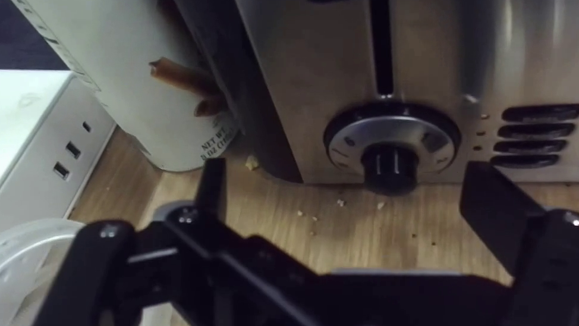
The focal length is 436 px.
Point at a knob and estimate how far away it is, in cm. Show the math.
Pixel: (391, 170)
Edges: (363, 169), (417, 169)
Apparent span = 417 − 363 = 54 px
Actual span ≈ 2.0 cm
Depth = focal length × actual span ÷ apparent span = 436 × 2.0 ÷ 54 = 16.1 cm
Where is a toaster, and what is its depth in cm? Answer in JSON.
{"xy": [427, 42], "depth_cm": 13.4}
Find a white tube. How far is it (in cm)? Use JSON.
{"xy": [106, 36], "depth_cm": 17.2}
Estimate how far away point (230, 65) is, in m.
0.163
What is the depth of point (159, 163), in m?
0.247
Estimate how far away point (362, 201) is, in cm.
21.5
